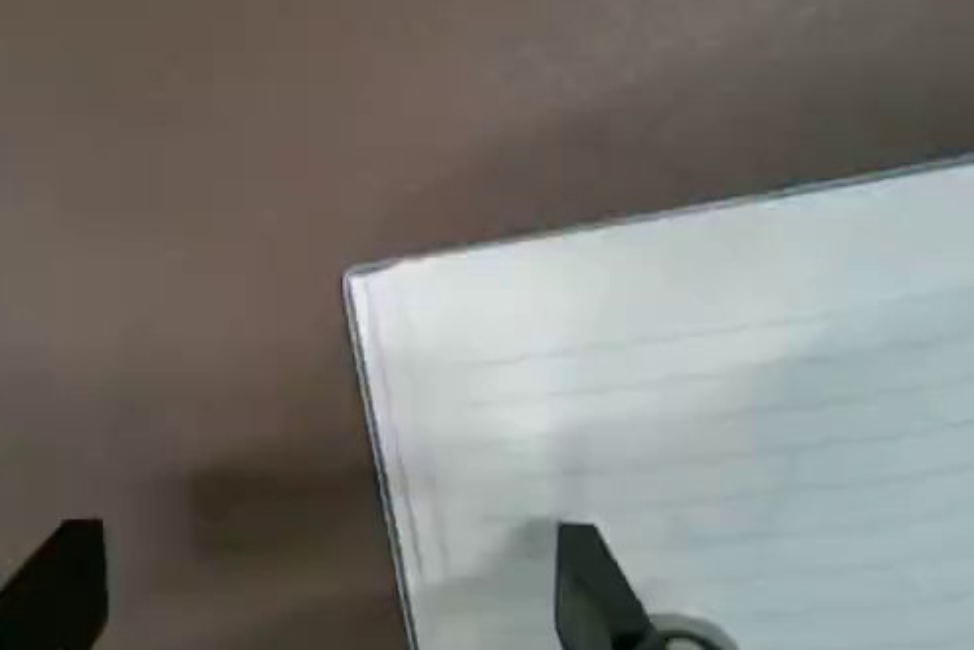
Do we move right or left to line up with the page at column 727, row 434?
right
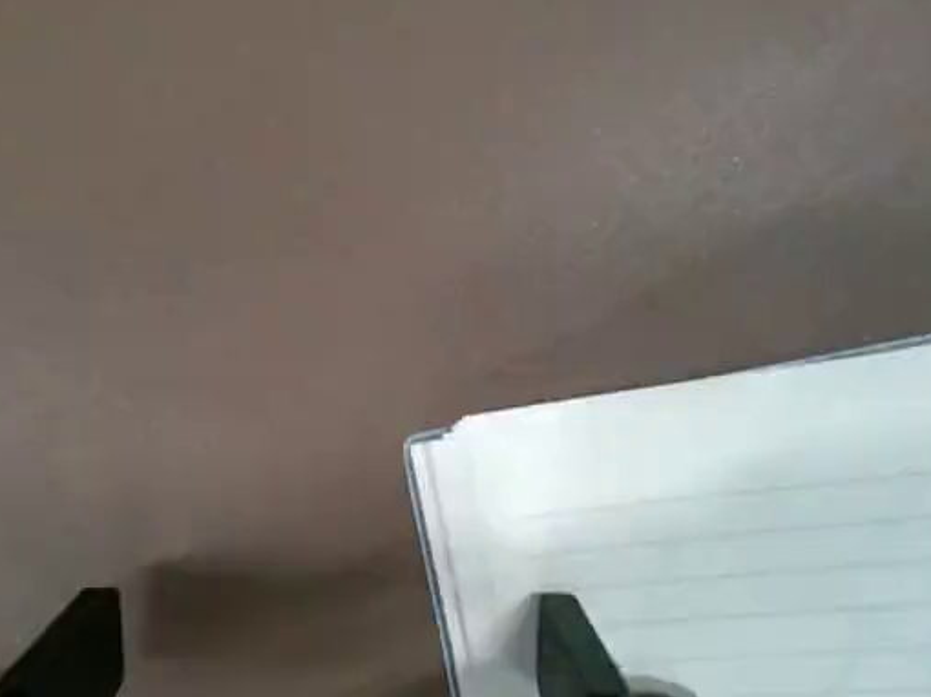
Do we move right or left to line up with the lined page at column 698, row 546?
right
